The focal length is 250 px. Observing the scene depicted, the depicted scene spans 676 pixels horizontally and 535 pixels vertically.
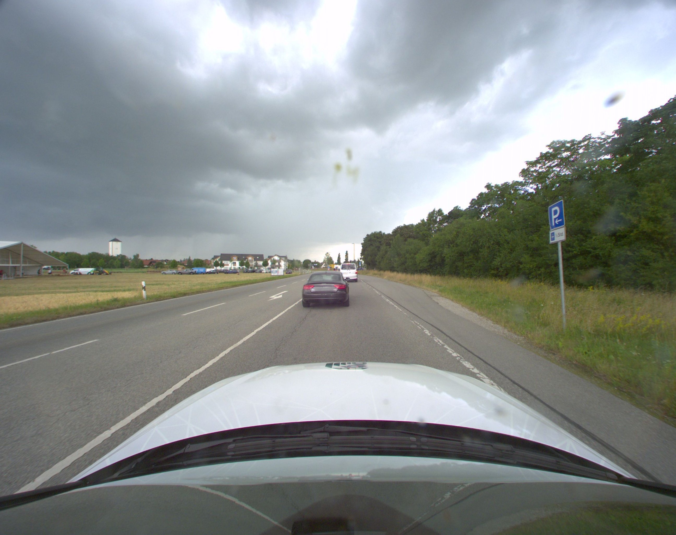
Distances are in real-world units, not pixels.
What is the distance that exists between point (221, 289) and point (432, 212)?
136 ft

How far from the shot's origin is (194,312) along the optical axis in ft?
30.6

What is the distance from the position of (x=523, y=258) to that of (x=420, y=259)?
17.2 meters

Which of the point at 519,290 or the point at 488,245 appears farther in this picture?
the point at 488,245

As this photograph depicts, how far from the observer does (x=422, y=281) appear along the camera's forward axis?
74.6 feet

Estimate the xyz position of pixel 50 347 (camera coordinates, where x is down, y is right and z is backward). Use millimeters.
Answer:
(1668, -6070, -5255)

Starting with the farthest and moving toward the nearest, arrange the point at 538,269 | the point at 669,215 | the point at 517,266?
1. the point at 517,266
2. the point at 538,269
3. the point at 669,215

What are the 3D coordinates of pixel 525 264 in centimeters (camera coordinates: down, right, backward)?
(-9, 1176, -1623)

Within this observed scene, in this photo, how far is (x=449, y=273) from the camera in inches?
1134

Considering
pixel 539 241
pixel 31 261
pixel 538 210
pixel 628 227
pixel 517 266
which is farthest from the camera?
pixel 31 261

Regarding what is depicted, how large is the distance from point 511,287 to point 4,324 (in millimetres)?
22168

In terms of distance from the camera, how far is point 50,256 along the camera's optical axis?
63125 mm

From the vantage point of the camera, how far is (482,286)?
1716cm

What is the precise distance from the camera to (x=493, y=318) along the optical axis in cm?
748

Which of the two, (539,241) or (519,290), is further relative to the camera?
(539,241)

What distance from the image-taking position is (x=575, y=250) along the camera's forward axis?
13.6 meters

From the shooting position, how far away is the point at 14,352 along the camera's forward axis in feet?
16.3

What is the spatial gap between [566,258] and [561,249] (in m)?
1.14

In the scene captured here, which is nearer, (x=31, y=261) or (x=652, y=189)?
(x=652, y=189)

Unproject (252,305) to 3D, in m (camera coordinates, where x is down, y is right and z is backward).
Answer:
(1.65, -3.84, -10.78)

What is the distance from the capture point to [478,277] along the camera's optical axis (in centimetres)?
2249

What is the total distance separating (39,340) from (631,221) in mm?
20207

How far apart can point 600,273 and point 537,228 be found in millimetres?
7161
